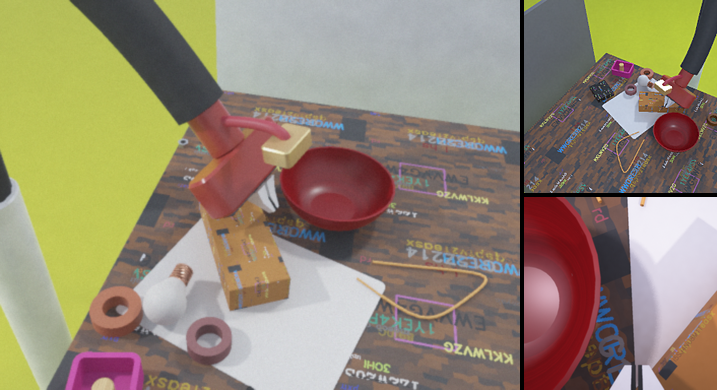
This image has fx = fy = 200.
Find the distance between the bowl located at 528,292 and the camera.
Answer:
0.181 m
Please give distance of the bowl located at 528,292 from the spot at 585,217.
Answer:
0.086 m
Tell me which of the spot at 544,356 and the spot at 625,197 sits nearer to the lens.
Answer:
the spot at 544,356
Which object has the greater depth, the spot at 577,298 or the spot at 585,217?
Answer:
the spot at 585,217
